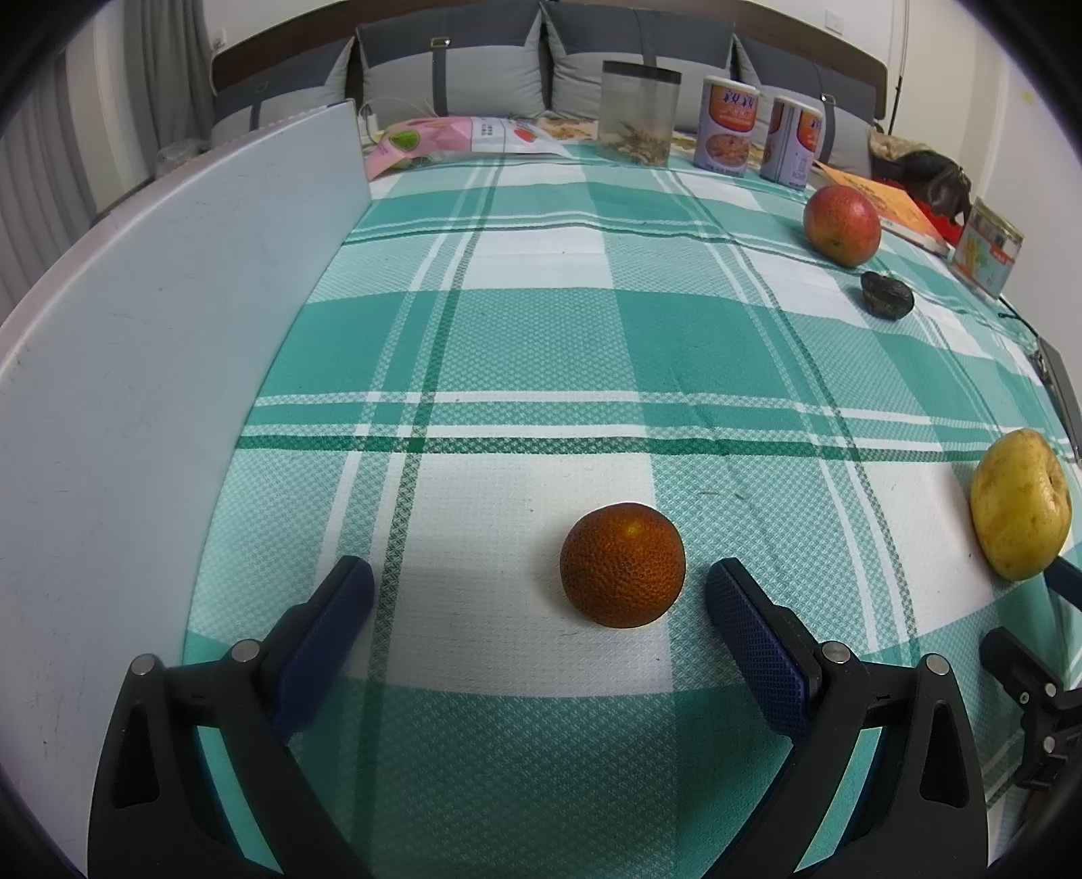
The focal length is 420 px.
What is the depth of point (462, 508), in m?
0.125
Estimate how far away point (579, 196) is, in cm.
28.1
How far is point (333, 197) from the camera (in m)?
0.221
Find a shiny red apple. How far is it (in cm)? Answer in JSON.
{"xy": [839, 215], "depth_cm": 20.8}
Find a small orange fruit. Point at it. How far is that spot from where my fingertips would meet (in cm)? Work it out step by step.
Where the fingertips would meet: pixel (535, 556), depth ≈ 13.1 cm
Small orange fruit: pixel (621, 556), depth ≈ 9.0 cm
Forward = object depth - fingertip depth = 9.0 - 13.1 = -4.1 cm
Right of the fingertips ≈ 1.9 cm
Down from the fingertips ≈ -1.0 cm
Straight-line distance = √(forward² + right² + down²) = √((-4.1)² + 1.9² + (-1.0)²) = 4.6 cm
